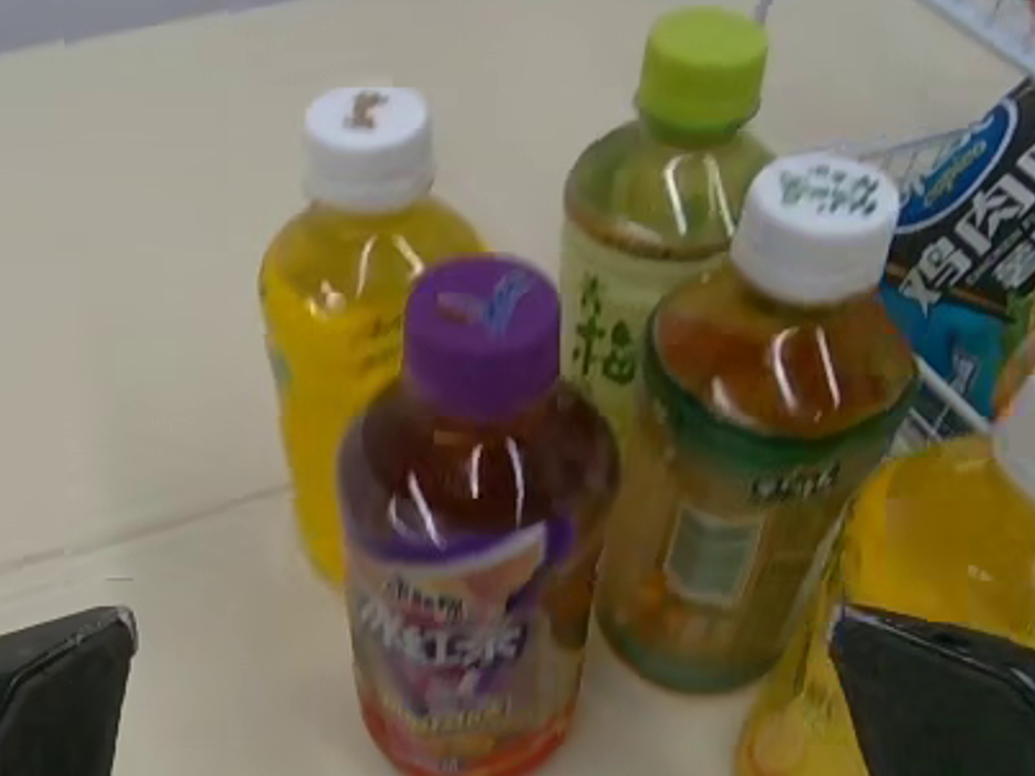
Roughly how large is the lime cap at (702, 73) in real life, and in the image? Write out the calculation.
True size: about 3.1 cm
Edges: (691, 130), (715, 9)
Size in the image = sqrt((715 - 691)^2 + (130 - 9)^2) = 123 px
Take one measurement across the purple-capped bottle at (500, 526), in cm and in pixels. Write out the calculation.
True size: about 5.6 cm
Edges: (340, 496), (600, 545)
Size in the image = sqrt((600 - 340)^2 + (545 - 496)^2) = 265 px
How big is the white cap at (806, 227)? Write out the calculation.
True size: about 2.9 cm
Edges: (742, 208), (888, 251)
Size in the image = sqrt((888 - 742)^2 + (251 - 208)^2) = 152 px
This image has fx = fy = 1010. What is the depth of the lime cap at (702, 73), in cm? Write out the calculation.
Distance from the camera = focal length * true size / size in the image = 1010 * 3.1 / 123 = 25.5 cm
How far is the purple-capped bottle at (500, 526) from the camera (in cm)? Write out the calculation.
Distance from the camera = focal length * true size / size in the image = 1010 * 5.6 / 265 = 21.3 cm
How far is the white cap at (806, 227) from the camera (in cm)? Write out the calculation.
Distance from the camera = focal length * true size / size in the image = 1010 * 2.9 / 152 = 19.3 cm
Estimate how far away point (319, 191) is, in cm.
23.3
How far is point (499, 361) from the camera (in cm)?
18.1
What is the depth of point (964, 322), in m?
0.32
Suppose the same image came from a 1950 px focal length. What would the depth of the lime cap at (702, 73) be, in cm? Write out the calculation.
Distance from the camera = focal length * true size / size in the image = 1950 * 3.1 / 123 = 49.1 cm
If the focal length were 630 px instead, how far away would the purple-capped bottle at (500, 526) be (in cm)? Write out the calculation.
Distance from the camera = focal length * true size / size in the image = 630 * 5.6 / 265 = 13.3 cm
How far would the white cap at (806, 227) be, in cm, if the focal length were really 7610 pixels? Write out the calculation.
Distance from the camera = focal length * true size / size in the image = 7610 * 2.9 / 152 = 145.2 cm
